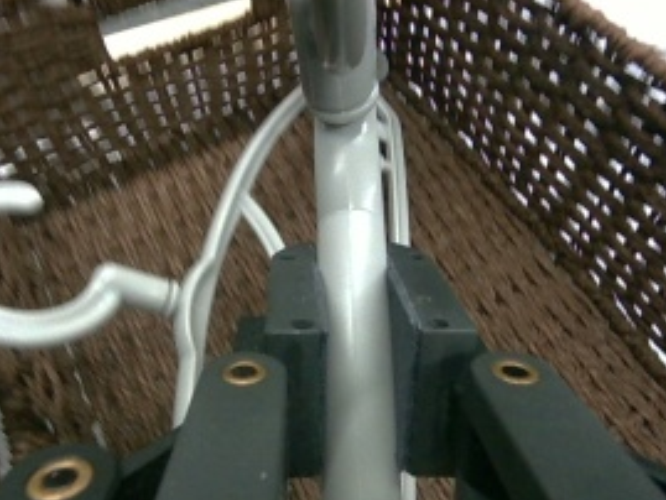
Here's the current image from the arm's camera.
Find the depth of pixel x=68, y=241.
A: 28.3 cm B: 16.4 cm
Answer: A
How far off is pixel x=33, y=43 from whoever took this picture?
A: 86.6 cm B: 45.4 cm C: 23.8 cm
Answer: C
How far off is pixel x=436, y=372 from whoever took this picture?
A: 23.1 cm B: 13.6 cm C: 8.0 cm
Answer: C
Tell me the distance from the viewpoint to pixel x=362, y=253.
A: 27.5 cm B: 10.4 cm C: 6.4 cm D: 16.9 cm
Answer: B
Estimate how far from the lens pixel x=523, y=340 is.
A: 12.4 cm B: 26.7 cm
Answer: B
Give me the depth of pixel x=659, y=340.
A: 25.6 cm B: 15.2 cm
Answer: A
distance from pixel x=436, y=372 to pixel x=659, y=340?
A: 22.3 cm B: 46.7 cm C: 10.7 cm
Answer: A
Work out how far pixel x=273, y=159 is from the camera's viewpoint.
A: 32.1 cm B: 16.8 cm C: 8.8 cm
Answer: A
